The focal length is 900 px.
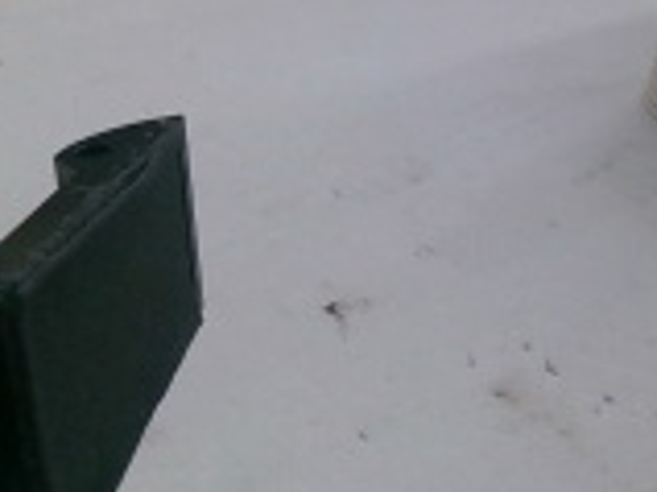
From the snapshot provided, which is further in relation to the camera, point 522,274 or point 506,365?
point 522,274

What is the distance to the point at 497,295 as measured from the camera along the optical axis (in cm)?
25.3

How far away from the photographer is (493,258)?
268 mm

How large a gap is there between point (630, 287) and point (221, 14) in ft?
0.764

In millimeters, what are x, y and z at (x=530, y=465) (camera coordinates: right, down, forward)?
(46, 49, 203)

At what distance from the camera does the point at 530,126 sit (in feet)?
1.131

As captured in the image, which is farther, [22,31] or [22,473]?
[22,31]

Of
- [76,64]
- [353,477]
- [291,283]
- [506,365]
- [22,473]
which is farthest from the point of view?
[76,64]

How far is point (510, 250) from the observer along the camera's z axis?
272 millimetres

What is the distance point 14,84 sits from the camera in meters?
0.335

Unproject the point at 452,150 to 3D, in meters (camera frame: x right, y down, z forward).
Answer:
(0.046, -0.035, 0.322)

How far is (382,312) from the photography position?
0.802 ft

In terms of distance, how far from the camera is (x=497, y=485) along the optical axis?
19.8 centimetres

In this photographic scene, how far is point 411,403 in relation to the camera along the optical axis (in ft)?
0.713

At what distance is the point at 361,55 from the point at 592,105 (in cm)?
10.2

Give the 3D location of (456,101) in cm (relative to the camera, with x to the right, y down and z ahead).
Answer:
(5.2, -5.9, 35.7)

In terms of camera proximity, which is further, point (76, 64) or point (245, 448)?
point (76, 64)

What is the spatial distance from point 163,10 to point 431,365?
0.807 feet

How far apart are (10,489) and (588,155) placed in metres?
0.292

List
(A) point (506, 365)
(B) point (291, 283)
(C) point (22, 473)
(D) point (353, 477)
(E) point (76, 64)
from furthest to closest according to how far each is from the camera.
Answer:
(E) point (76, 64)
(B) point (291, 283)
(A) point (506, 365)
(D) point (353, 477)
(C) point (22, 473)

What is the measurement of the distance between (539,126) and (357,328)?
0.148m

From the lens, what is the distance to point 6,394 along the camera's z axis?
0.215 ft
